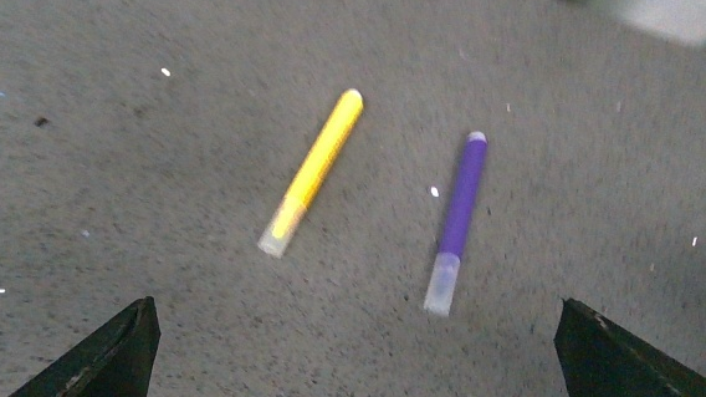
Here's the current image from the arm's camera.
Distance from the claw tips to the purple pen is estimated at 233 millimetres.
